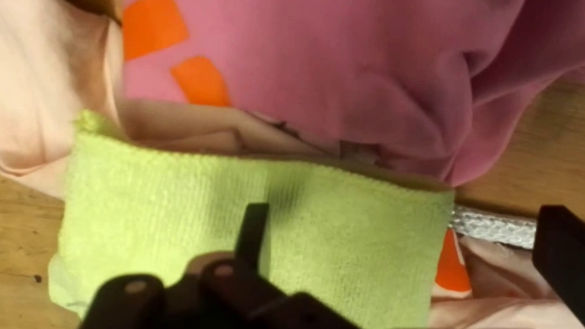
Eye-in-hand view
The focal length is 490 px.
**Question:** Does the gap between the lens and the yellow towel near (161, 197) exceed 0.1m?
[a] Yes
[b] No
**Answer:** [a]

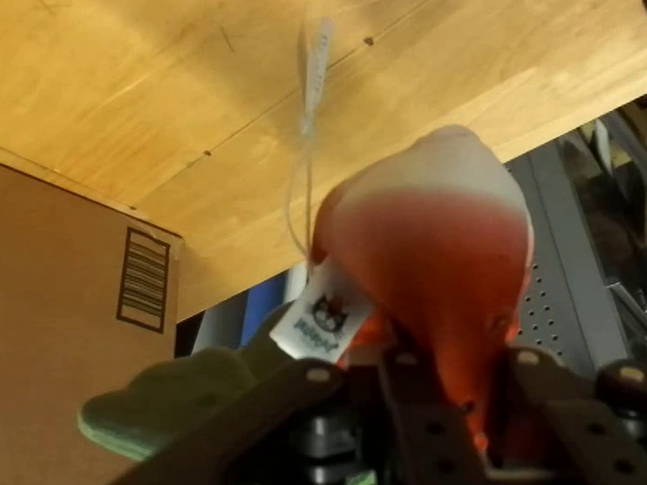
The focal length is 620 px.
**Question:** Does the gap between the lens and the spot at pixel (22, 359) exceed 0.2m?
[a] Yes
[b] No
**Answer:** [a]

